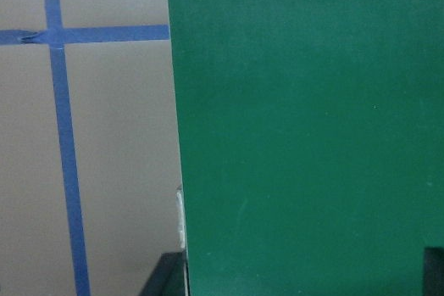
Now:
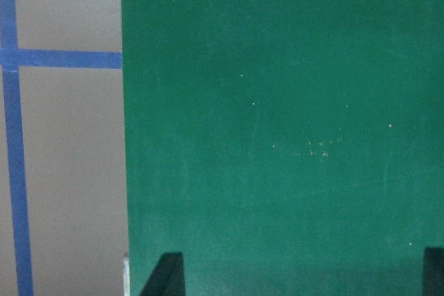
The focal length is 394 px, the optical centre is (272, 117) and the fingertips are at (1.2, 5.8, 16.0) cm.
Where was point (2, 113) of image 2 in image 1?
[50, 87]
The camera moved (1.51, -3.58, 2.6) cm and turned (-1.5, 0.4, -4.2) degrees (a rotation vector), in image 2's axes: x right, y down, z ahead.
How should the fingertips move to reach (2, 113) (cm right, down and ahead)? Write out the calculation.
In image 1: (50, 87)
Lens distortion: small
Without the rotation = (50, 87) rotated by (1.5, -0.4, 4.2) degrees = (49, 60)
Shift in y = 60 - 113 = -53 px
Pixels from centre = 60 - 117 = -57 px
Depth = (focal length · move down - pixels from centre · move ahead) / shift = (394 · (-3.58) - (-57) · 2.6) / (-53) = (-1410.52 - (-148.2)) / (-53) = -1262.32 / (-53) = 23.8 cm
Right of the camera = (x - centre x) · depth / focal length = (2 - 272) · 23.8 / 394 = -16.3 cm
Down from the camera = (y - centre y) · depth / focal length = (113 - 117) · 23.8 / 394 = -0.2 cm
From the fingertips = (right, down, depth) - fingertips = (-16.3, -0.2, 23.8) - (1.2, 5.8, 16.0) = (-17.5, -6.0, 7.8) cm
Would the fingertips close on that exact spot? no
